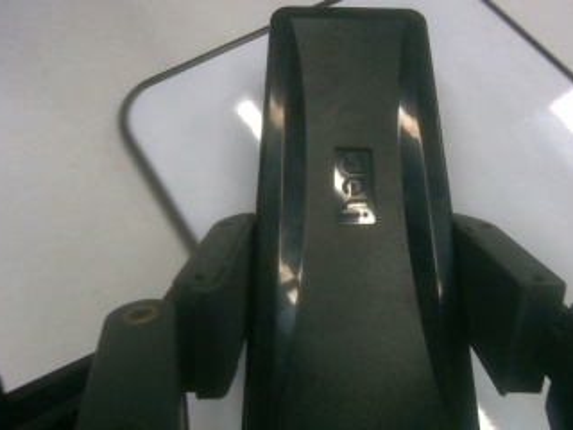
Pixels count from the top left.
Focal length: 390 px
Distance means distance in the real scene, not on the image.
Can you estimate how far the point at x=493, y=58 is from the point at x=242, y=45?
approx. 102 mm

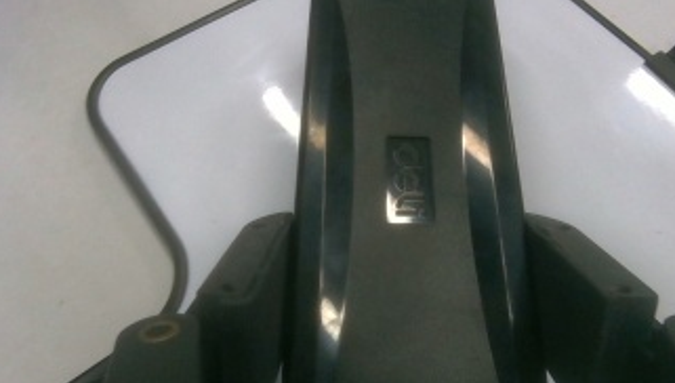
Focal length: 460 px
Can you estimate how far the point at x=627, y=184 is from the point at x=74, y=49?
approx. 182 mm

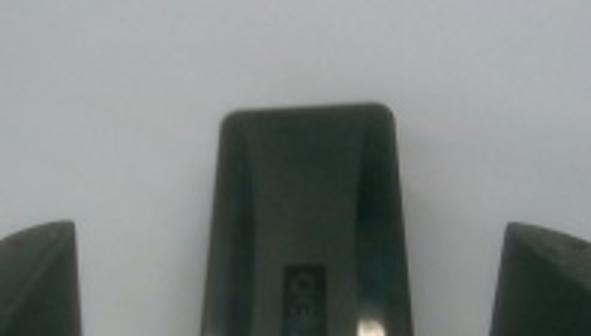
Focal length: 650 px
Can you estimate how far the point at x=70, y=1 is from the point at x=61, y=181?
approx. 96 mm

